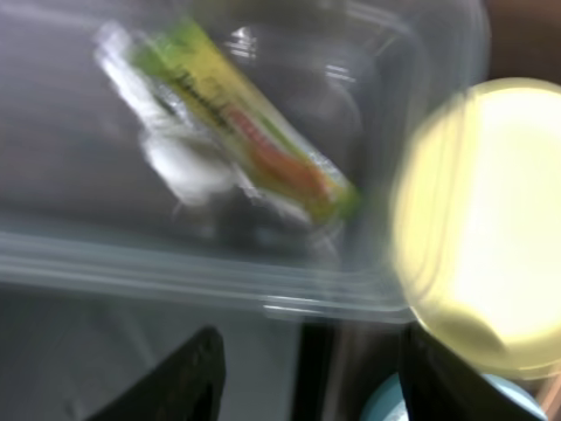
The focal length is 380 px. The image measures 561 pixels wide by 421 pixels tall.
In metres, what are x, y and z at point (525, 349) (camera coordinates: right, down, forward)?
(0.167, 0.095, 0.245)

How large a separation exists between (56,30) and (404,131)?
20.6 centimetres

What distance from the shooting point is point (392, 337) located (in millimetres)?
242

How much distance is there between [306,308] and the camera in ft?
0.773

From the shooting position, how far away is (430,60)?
0.532 feet

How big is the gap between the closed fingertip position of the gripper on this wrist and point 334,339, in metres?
0.152

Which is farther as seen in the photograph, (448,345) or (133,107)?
(448,345)

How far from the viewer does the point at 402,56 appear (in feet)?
0.605

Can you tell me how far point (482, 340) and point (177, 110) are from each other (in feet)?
0.785

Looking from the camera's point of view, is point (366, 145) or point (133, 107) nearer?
point (133, 107)

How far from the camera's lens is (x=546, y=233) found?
253mm

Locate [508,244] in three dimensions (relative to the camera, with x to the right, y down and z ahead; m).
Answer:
(0.158, 0.024, 0.250)

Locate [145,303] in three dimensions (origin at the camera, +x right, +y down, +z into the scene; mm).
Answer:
(-78, 54, 226)

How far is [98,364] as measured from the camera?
223mm

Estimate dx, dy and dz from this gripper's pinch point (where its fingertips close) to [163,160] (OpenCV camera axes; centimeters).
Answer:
(-6.6, -5.9, 10.4)

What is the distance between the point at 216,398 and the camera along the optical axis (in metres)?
0.090

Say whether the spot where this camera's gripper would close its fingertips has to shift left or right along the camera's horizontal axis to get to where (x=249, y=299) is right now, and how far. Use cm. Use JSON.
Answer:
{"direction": "left", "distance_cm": 2.4}

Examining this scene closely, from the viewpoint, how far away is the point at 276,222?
232mm

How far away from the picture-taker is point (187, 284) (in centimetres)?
22.8

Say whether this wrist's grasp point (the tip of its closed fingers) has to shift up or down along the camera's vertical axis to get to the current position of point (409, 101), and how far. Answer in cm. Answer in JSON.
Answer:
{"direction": "up", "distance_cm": 8.9}

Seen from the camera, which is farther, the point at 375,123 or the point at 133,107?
the point at 375,123

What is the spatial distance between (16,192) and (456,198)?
264 millimetres

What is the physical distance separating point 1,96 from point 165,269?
13.0 centimetres

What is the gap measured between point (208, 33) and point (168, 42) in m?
0.032

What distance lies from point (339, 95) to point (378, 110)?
26 millimetres
